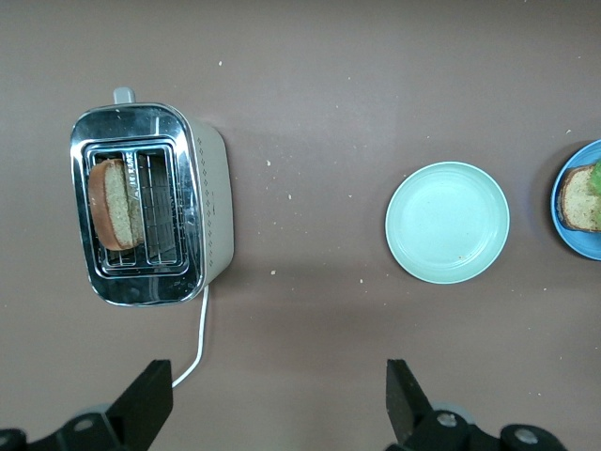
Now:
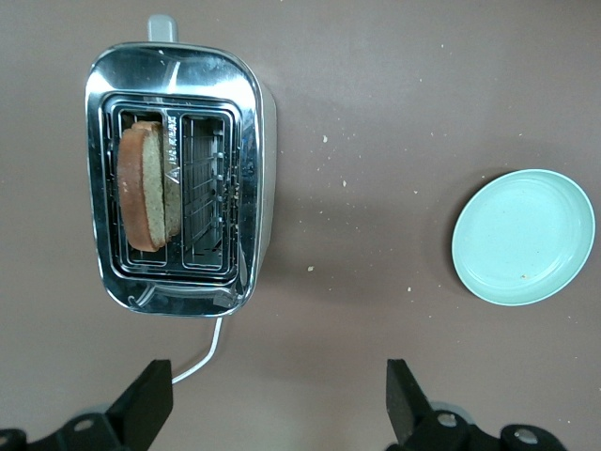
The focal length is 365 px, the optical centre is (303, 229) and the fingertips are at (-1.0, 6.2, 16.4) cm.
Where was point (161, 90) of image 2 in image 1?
[119, 136]
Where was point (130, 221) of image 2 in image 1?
[99, 226]
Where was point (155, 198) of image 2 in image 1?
[120, 211]
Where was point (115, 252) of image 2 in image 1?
[98, 258]
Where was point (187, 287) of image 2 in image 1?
[152, 279]
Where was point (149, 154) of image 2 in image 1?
[112, 179]
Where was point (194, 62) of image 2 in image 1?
[140, 113]
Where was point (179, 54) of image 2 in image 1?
[130, 110]
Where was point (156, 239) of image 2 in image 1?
[122, 240]
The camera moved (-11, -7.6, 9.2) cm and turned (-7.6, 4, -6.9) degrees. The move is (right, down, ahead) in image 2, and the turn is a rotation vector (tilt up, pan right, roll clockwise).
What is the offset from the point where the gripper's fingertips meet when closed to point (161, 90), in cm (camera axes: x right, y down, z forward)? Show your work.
In image 1: (119, 136)
Lens distortion: small
Without the rotation = (119, 136) rotated by (7.6, -4, 6.9) degrees = (93, 52)
Disparity in x = 93 - 161 = -68 px
Pixels from centre = 93 - 303 = -210 px
Depth = (focal length × move right - pixels from centre × move ahead) / disparity = (365 × (-11) - (-210) × 9.2) / (-68) = (-4015 - (-1932)) / (-68) = -2083 / (-68) = 30.6 cm
Right of the camera ≈ -12.1 cm
Down from the camera ≈ -11.8 cm
Offset = (right, down, depth) - fingertips = (-12.1, -11.8, 30.6) - (-1.0, 6.2, 16.4) = (-11.1, -18.0, 14.2) cm
Between the fingers? no
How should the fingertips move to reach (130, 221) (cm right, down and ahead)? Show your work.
In image 1: (99, 226)
Lens distortion: small
Without the rotation = (99, 226) rotated by (7.6, -4, 6.9) degrees = (66, 148)
Disparity in y = 148 - 221 = -73 px
Pixels from centre = 148 - 229 = -81 px
Depth = (focal length × move down - pixels from centre × move ahead) / disparity = (365 × (-7.6) - (-81) × 9.2) / (-73) = (-2774 - (-745.2)) / (-73) = -2028.8 / (-73) = 27.8 cm
Right of the camera ≈ -13.3 cm
Down from the camera ≈ -0.6 cm
Offset = (right, down, depth) - fingertips = (-13.3, -0.6, 27.8) - (-1.0, 6.2, 16.4) = (-12.3, -6.8, 11.4) cm
Between the fingers? no
